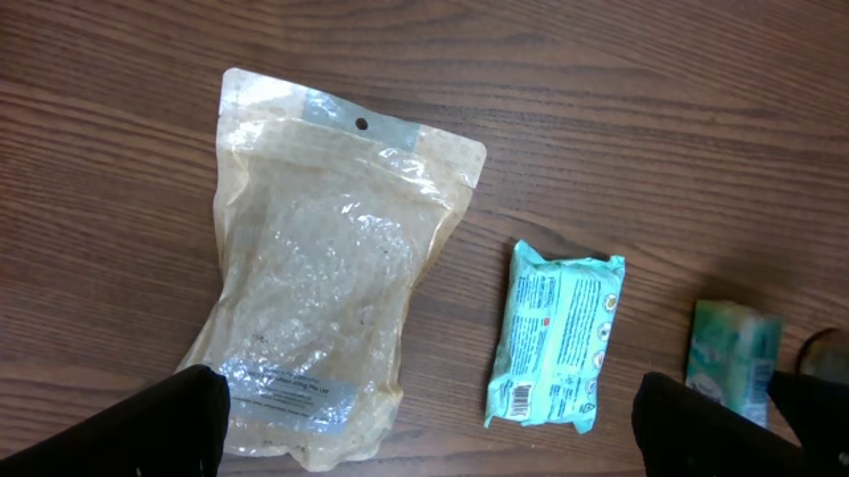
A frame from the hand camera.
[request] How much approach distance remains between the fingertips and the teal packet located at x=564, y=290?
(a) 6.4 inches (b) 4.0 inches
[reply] a
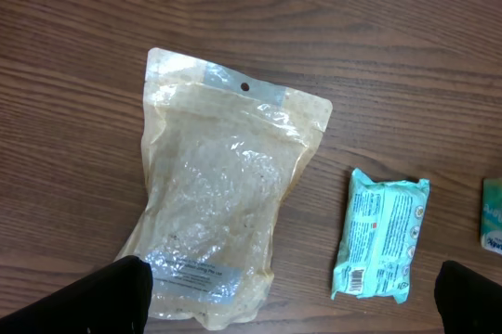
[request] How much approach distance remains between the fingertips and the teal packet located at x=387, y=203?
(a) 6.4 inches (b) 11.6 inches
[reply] a
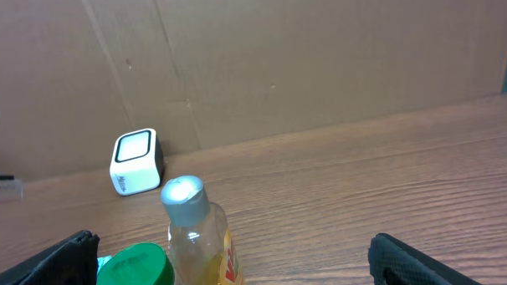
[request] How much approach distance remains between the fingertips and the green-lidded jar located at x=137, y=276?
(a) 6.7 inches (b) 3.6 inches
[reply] b
